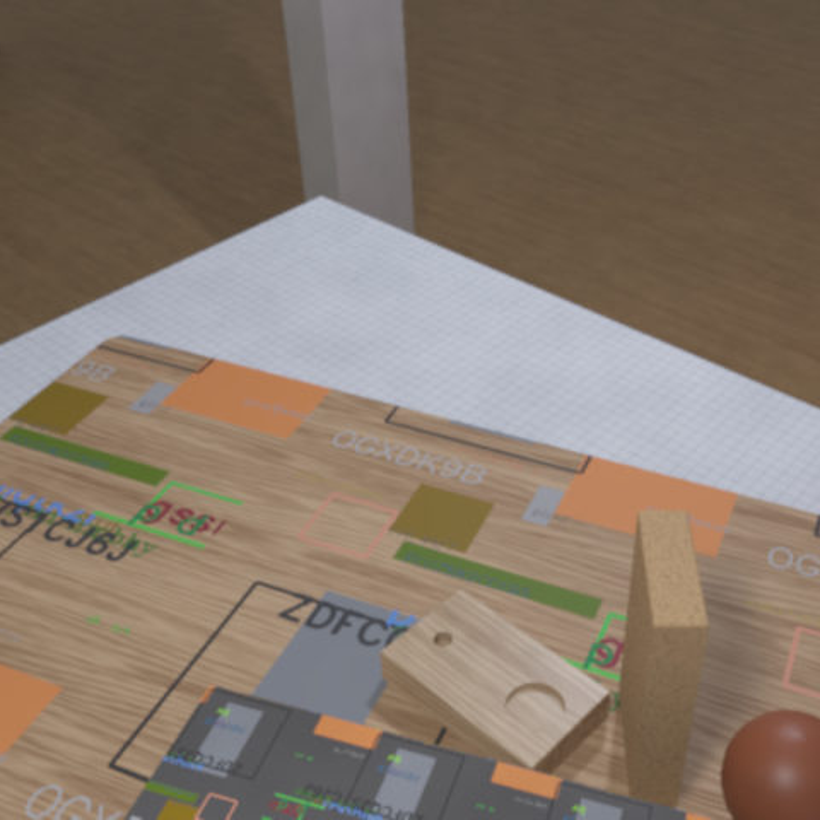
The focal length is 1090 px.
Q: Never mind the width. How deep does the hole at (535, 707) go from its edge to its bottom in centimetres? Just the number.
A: 0.3
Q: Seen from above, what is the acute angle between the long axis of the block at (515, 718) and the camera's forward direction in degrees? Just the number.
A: 42
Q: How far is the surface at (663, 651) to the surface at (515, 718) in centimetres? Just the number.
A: 11.4
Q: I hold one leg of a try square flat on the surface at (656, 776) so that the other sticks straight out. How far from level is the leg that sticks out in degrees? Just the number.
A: 0
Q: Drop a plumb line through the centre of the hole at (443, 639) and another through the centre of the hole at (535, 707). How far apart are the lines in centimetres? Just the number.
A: 6.2
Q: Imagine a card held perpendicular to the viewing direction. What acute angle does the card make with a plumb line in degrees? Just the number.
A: 37
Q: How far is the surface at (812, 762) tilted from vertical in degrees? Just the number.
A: 70
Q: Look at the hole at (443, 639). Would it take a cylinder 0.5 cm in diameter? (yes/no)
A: Yes.
